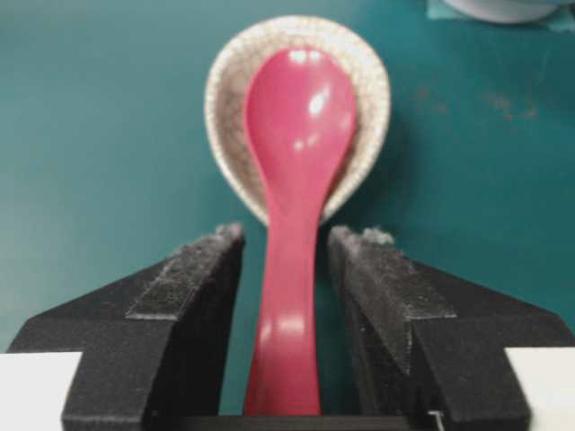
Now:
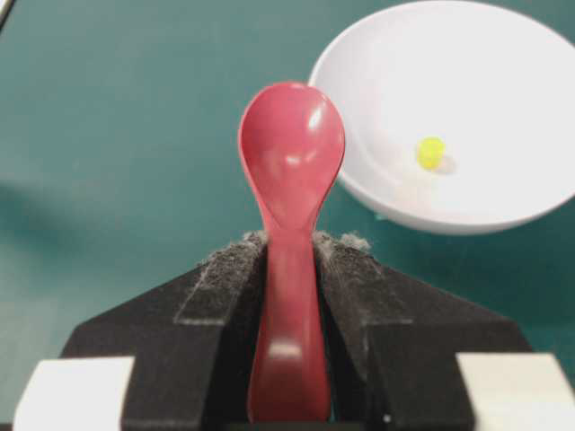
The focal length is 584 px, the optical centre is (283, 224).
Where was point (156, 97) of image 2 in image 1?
out of view
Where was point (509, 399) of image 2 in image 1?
on the gripper
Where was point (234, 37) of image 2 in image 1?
out of view
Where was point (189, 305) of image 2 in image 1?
on the gripper
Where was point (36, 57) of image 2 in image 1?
out of view
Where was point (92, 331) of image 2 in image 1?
on the gripper
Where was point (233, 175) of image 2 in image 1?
out of view
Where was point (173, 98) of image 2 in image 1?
out of view
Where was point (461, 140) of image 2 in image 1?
out of view
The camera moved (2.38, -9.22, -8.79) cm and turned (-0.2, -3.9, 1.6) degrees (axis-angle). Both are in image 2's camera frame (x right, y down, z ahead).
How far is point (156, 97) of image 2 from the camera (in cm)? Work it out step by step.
Same point in image 1: out of view, so can't triangulate
Depth ≈ 40.7 cm
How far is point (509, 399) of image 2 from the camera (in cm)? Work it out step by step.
Same point in image 1: it moves with the camera, so can't triangulate
Depth ≈ 7.7 cm
